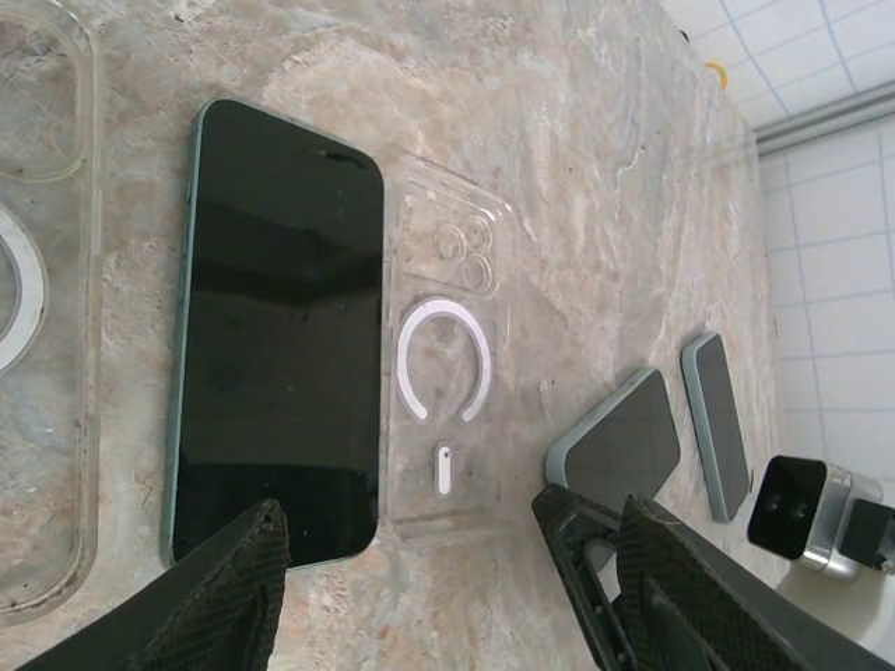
Query: Splitting the image down the middle and listing items per half, on which half's list, left or right, does the case at (51,70) not appear?
Result: right
Query: Turning the image 90 degrees clockwise, in which half would the phone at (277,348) land, bottom or top?
Result: top
Query: Is the case at (51,70) closest to the right or left edge of the photo?
Result: left
Query: If the phone were pushed directly toward the centre of the photo, which way would it move in the image, right or left?
Result: right
